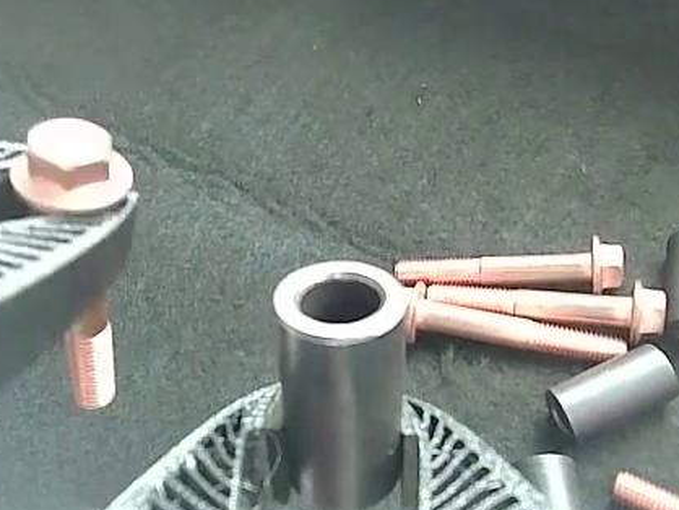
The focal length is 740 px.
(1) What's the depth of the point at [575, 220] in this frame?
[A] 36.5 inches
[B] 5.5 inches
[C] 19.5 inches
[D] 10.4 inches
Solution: [D]
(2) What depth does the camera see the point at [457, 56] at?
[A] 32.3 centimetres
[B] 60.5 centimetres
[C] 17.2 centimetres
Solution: [A]
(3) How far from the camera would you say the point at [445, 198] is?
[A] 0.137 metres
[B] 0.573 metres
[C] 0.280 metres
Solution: [C]
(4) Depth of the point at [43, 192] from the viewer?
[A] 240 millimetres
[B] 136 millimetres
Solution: [B]
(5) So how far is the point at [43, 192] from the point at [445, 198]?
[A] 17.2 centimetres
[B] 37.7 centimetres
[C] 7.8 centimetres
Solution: [A]
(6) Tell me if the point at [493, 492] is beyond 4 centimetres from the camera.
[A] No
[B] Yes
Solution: [B]
